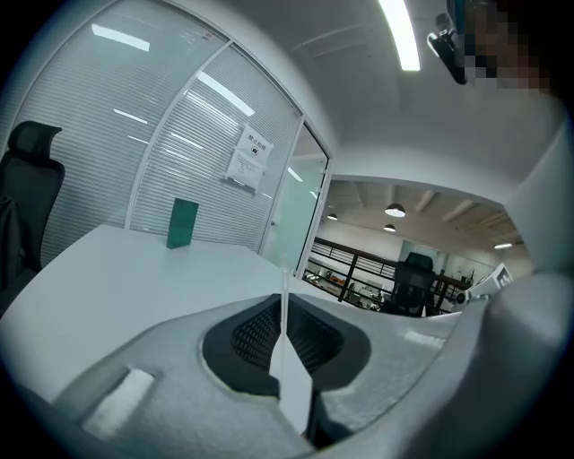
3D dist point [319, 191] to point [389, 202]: 3.54 m
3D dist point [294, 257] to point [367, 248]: 3.88 m
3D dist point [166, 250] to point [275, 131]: 1.34 m
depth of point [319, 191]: 2.19 m
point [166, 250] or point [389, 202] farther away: Point [389, 202]
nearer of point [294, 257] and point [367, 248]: Point [294, 257]
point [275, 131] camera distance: 1.18 m
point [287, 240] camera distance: 1.86 m
